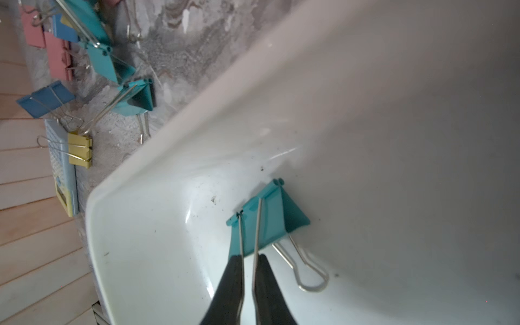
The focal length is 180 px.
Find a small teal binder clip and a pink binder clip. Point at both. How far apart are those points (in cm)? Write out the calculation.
Small teal binder clip: at (271, 210), depth ≈ 9.8 cm
Pink binder clip: at (58, 46), depth ≈ 23.2 cm
Difference in the image plane ≈ 30.3 cm
Depth difference = 23.2 − 9.8 = 13.4 cm
Total distance = √(difference in the image plane² + depth difference²) = √(30.3² + 13.4²) = 33.1 cm
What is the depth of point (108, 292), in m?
0.113
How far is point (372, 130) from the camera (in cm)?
7.5
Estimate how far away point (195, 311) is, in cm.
14.0
